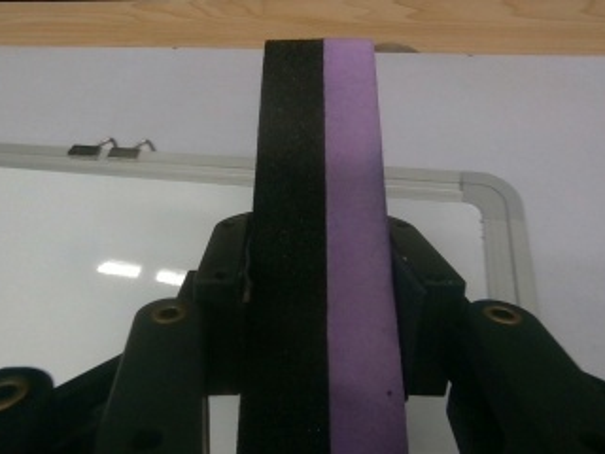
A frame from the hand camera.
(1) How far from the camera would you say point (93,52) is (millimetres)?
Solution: 298 millimetres
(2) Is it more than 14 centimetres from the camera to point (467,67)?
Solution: yes
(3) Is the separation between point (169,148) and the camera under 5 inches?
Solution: no
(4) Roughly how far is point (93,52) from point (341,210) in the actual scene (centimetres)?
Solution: 29.2 centimetres
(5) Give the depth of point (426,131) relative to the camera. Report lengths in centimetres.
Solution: 23.2 centimetres
